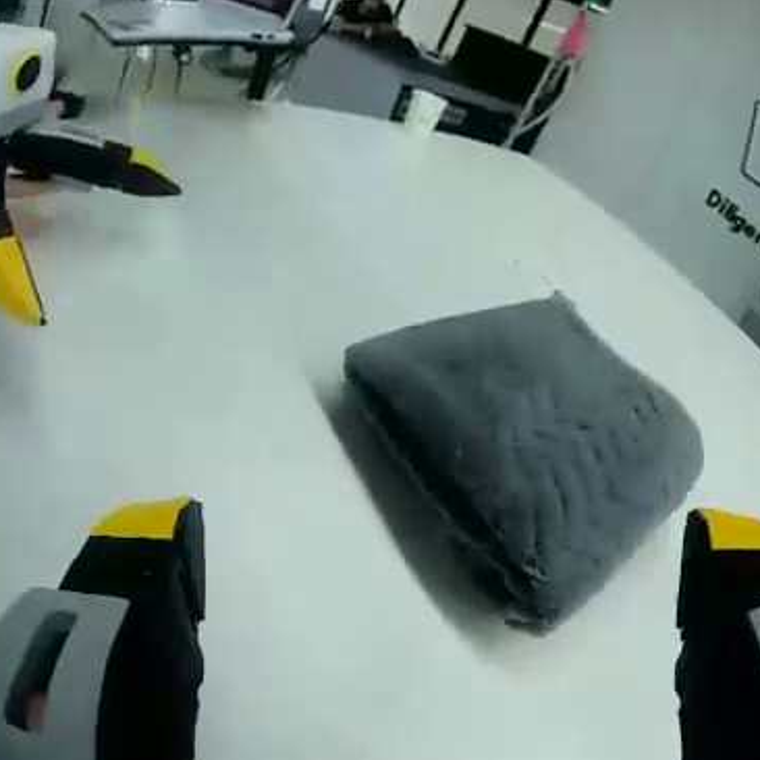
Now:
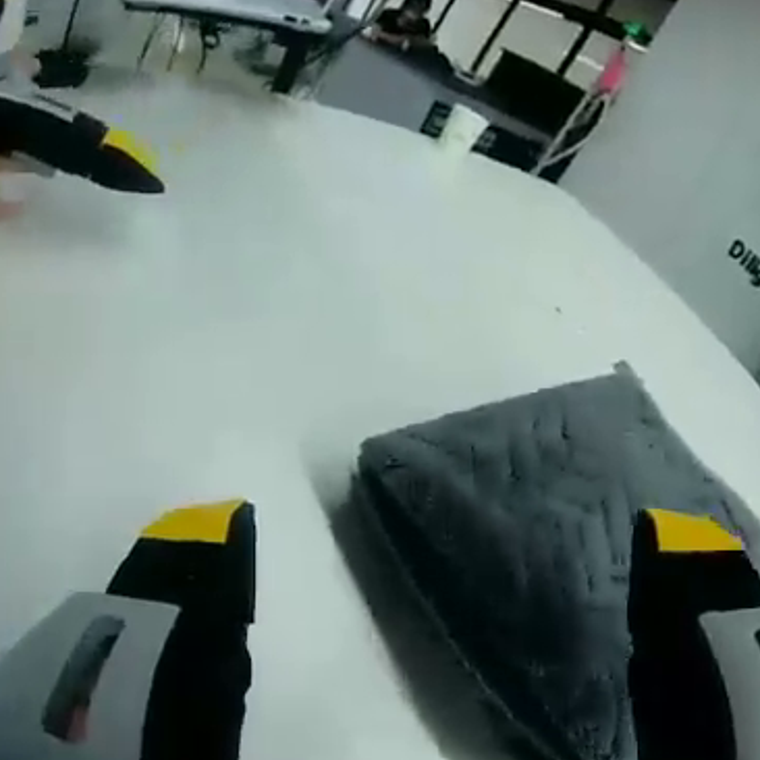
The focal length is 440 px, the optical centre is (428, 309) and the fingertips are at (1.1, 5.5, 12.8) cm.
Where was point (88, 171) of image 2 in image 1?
[118, 184]
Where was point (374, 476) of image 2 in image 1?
[357, 372]
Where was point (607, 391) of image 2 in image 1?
[541, 311]
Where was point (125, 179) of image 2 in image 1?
[151, 187]
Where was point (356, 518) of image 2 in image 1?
[347, 414]
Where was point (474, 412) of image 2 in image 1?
[431, 326]
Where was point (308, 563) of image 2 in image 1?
[313, 452]
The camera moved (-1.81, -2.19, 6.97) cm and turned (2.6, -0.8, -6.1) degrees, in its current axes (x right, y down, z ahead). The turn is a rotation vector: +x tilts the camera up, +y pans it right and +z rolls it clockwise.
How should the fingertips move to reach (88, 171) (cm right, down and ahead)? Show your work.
Match in image 1: (118, 184)
Lens distortion: too large to triangulate
Estimated depth ≈ 17.7 cm
Right of the camera ≈ -18.5 cm
Down from the camera ≈ -7.5 cm
From the fingertips = (right, down, depth) − fingertips = (-18.5, -7.5, 17.7) − (1.1, 5.5, 12.8) = (-19.6, -13.0, 4.9) cm
Is that point where the fingertips would close? no
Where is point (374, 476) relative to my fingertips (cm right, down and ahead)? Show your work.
Match in image 1: (357, 372)
Lens distortion: too large to triangulate
Estimated depth ≈ 15.4 cm
Right of the camera ≈ -2.0 cm
Down from the camera ≈ 6.2 cm
From the fingertips = (right, down, depth) − fingertips = (-2.0, 6.2, 15.4) − (1.1, 5.5, 12.8) = (-3.1, 0.7, 2.6) cm
Is that point where the fingertips would close? no
